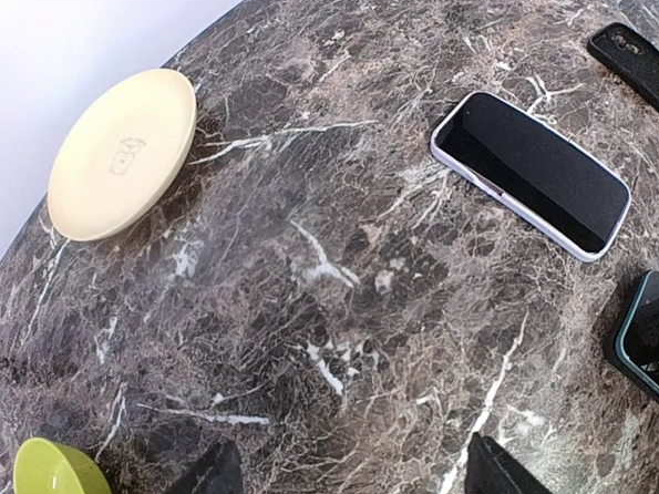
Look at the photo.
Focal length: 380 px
In a per-half count of items, which half's total, right or left, does the black phone case seen at column 647, row 61 add to?
Answer:
Right.
Turned upside down by a half turn, would the image show the black phone case seen at column 647, row 61 in its left half?
Answer:
Yes.
